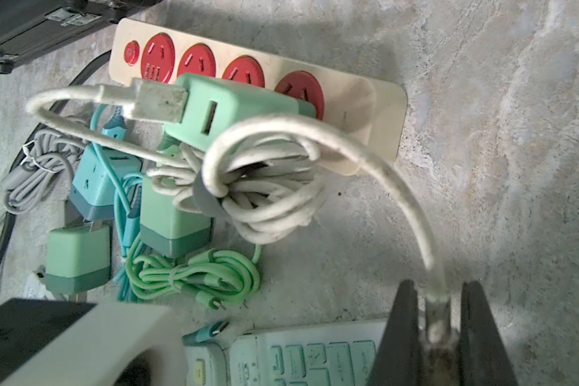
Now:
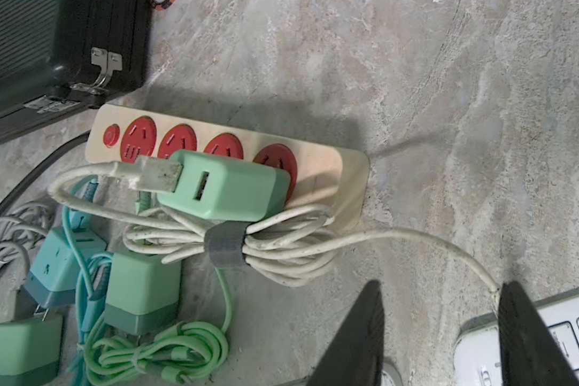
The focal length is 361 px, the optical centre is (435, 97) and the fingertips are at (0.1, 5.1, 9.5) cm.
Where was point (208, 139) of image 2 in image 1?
[226, 62]
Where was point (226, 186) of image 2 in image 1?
[237, 120]
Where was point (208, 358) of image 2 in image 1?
[240, 287]
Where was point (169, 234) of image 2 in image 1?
[174, 172]
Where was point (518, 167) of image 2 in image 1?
out of view
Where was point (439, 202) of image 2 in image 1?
[490, 150]
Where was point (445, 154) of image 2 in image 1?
[500, 93]
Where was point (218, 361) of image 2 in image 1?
[250, 289]
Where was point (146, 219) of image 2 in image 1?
[153, 153]
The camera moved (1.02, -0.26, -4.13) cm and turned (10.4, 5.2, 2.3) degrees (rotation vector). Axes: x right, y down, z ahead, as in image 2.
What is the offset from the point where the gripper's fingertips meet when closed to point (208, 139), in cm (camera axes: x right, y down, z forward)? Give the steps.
Same point in image 1: (226, 62)
Lens distortion: small
Without the rotation = (226, 62) rotated by (-10.4, -5.2, -2.3) degrees = (179, 137)
Parallax in x = 179 − 208 = -29 px
Pixels from centre = 179 − 435 = -256 px
Depth = (focal length × move right − pixels from centre × move ahead) / parallax = (361 × 1.02 − (-256) × (-4.13)) / (-29) = (368.22 − 1057.28) / (-29) = -689.06 / (-29) = 23.8 cm
Right of the camera ≈ -15.0 cm
Down from the camera ≈ 2.6 cm
From the fingertips = (right, down, depth) − fingertips = (-15.0, 2.6, 23.8) − (0.1, 5.1, 9.5) = (-15.1, -2.5, 14.3) cm
Is that point where the fingertips would close? no
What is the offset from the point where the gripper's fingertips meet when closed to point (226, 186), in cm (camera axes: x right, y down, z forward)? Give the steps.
Same point in image 1: (237, 120)
Lens distortion: small
Without the rotation = (237, 120) rotated by (-10.4, -5.2, -2.3) degrees = (187, 200)
Parallax in x = 187 − 226 = -39 px
Pixels from centre = 187 − 435 = -248 px
Depth = (focal length × move right − pixels from centre × move ahead) / parallax = (361 × 1.02 − (-248) × (-4.13)) / (-39) = (368.22 − 1024.24) / (-39) = -656.02 / (-39) = 16.8 cm
Right of the camera ≈ -9.8 cm
Down from the camera ≈ 3.9 cm
From the fingertips = (right, down, depth) − fingertips = (-9.8, 3.9, 16.8) − (0.1, 5.1, 9.5) = (-9.9, -1.2, 7.3) cm
Is that point where the fingertips would close? no
